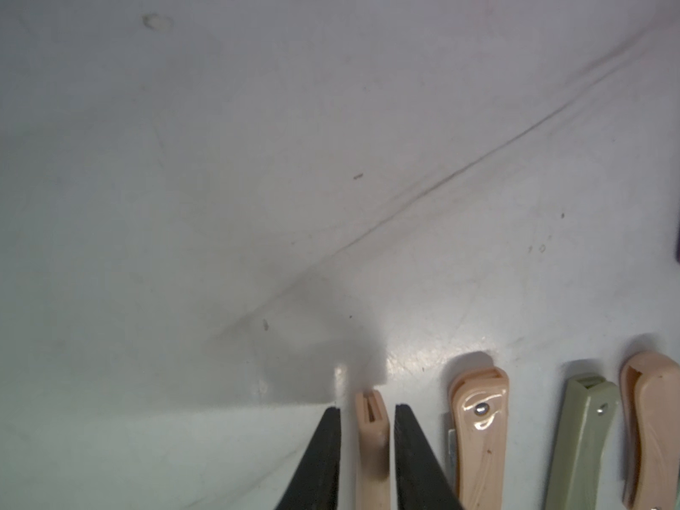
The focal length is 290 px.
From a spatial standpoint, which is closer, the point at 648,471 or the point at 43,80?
the point at 43,80

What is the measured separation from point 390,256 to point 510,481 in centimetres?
12.0

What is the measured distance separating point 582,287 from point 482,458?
7.2cm

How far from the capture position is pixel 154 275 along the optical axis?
84 millimetres

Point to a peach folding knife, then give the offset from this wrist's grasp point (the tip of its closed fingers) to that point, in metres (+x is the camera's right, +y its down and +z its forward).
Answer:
[371,440], offset (0.003, -0.002, -0.016)

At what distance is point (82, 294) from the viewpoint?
0.083 m

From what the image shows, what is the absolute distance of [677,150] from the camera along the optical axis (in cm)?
9.3

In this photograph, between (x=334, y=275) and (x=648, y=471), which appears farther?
(x=648, y=471)

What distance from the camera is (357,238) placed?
8.8 centimetres

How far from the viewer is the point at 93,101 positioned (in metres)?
0.072

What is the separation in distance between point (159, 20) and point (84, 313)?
2.91 inches

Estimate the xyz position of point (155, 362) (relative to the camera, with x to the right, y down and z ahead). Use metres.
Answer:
(-0.056, 0.031, 0.091)

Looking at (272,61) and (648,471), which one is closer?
(272,61)

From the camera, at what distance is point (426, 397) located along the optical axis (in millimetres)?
108

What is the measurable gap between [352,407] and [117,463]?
0.258 feet

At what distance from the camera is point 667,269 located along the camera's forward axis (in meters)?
0.106

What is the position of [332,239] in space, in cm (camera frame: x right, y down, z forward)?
(-0.2, -0.4, 8.7)

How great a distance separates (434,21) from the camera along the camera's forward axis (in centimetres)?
7.5
